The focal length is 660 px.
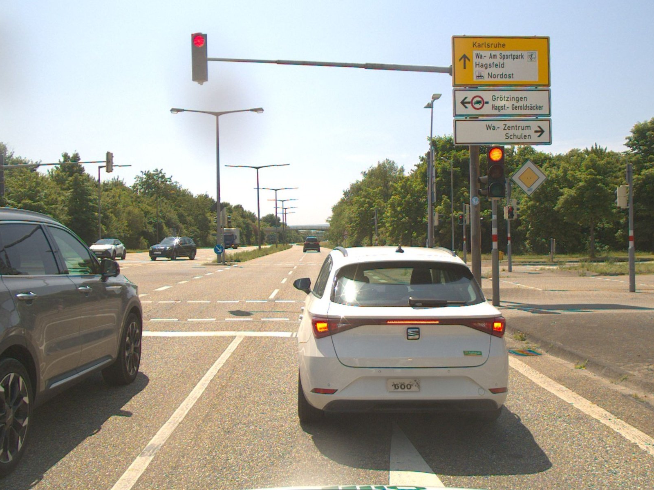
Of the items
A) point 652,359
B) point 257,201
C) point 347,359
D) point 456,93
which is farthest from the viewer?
point 257,201

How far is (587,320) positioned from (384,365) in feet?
25.2

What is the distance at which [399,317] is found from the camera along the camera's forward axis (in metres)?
4.77

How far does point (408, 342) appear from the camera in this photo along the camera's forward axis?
479 centimetres

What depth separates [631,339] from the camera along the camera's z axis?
8.97m

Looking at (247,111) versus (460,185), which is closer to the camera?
(247,111)

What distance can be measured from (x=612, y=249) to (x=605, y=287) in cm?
3982

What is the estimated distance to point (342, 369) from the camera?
4.73 meters

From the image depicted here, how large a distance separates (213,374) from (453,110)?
11131 millimetres

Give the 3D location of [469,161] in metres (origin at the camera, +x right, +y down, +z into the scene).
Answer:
(13.29, -7.42, 61.34)

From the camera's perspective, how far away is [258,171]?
70.1 metres

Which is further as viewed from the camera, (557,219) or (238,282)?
(557,219)

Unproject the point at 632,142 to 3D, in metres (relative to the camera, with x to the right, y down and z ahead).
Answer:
(26.33, -8.44, 56.46)

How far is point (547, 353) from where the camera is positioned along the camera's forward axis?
29.5 feet

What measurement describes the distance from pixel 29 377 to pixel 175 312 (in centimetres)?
941

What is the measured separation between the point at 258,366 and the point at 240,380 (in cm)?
97

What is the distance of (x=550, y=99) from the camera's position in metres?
17.0

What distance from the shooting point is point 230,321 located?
12.4 m

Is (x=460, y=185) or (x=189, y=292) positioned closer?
(x=189, y=292)

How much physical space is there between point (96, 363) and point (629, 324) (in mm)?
8470

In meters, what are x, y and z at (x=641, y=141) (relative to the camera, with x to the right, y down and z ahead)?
(26.83, -8.37, 55.70)

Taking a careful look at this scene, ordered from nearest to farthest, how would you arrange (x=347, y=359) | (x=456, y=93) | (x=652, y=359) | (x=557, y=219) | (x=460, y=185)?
(x=347, y=359), (x=652, y=359), (x=456, y=93), (x=557, y=219), (x=460, y=185)

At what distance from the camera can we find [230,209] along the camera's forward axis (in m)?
40.3
